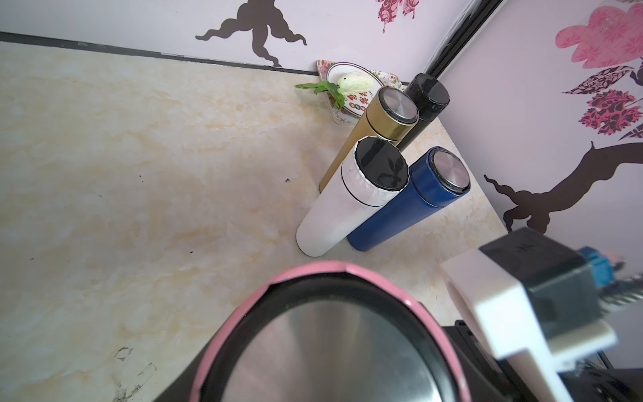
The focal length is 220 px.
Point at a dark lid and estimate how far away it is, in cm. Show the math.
Position in the image: (382, 166)
Endpoints: (359, 140), (404, 186)
Span in pixels = √((404 − 359)² + (186 − 140)²) = 64 px
Real span ≈ 6.0 cm
Distance from the camera = focal length × real span ÷ span in pixels = 220 × 6.0 ÷ 64 = 20.6 cm
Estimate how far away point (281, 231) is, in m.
0.386
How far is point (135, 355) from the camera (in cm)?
25.8
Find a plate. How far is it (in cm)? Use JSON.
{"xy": [358, 101], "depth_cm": 61.3}
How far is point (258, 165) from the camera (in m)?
0.425
